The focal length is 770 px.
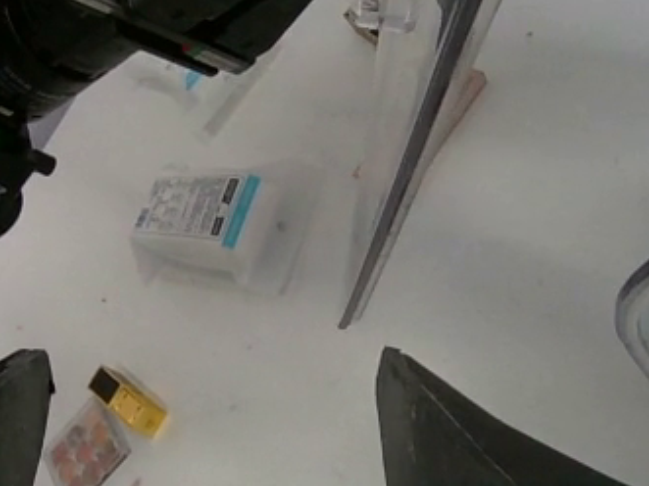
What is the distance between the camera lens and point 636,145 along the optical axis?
467 mm

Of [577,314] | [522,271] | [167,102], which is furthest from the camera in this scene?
[167,102]

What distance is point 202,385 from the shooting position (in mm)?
565

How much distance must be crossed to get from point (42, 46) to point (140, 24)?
0.062 m

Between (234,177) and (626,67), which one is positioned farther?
(234,177)

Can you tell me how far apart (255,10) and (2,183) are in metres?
0.153

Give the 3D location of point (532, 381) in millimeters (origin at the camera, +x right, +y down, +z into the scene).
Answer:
(115, 77, 436)

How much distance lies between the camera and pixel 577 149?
0.486 m

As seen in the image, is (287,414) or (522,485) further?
(287,414)

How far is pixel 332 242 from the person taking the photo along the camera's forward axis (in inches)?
21.99

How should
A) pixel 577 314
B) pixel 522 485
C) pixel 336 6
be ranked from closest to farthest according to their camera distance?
1. pixel 522 485
2. pixel 577 314
3. pixel 336 6

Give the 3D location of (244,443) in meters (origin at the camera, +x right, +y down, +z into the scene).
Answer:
(-0.055, 0.138, 0.521)

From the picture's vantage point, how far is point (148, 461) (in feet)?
1.836

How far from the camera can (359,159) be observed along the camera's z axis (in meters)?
0.580

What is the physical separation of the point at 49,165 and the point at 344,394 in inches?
9.47

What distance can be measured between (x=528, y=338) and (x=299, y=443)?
16.1 centimetres

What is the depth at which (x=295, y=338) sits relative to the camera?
21.22 inches

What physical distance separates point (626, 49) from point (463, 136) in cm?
11.0

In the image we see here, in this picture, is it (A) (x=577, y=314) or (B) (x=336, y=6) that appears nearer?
(A) (x=577, y=314)

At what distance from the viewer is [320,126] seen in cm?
61.9

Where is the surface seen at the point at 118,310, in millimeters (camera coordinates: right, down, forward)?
(-180, 59, 656)

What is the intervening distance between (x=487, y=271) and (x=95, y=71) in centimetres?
27.1

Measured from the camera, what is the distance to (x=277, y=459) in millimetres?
500
